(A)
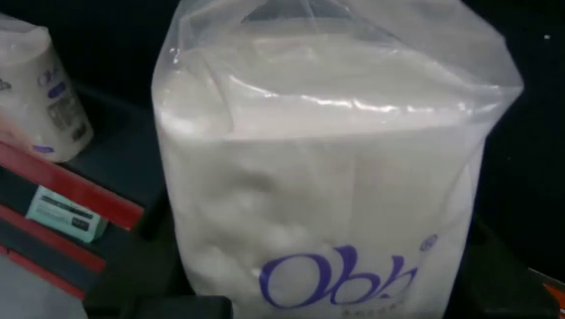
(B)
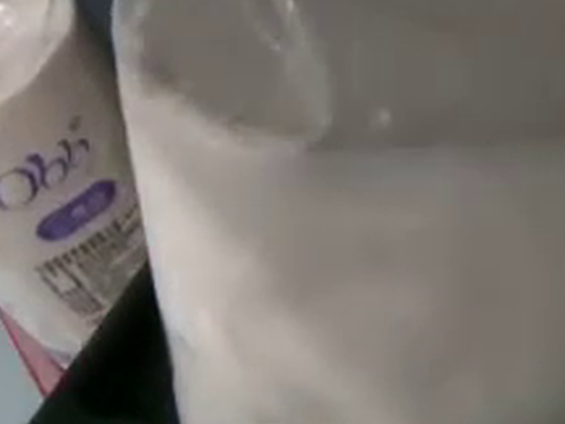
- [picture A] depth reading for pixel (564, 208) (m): 0.403
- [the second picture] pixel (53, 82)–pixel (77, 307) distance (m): 0.087
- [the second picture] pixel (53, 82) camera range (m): 0.227
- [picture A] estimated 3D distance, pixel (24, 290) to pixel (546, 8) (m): 1.565
